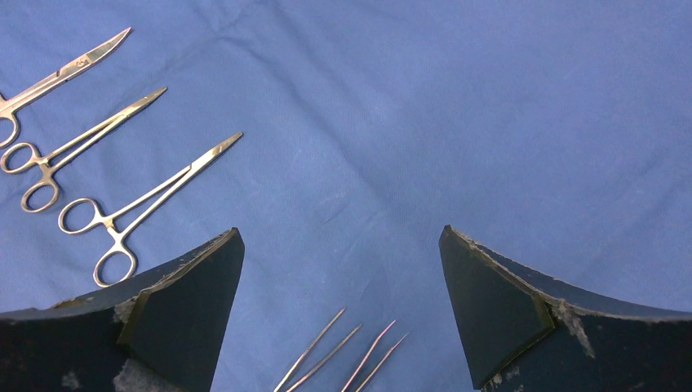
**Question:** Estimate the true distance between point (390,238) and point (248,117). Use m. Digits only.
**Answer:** 0.138

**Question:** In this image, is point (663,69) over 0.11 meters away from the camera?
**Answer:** Yes

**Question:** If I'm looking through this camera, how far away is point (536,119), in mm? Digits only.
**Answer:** 265

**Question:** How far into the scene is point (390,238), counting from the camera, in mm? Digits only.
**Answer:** 246

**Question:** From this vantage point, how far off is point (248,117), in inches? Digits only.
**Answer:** 10.4

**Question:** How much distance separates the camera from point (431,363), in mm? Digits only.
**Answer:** 229

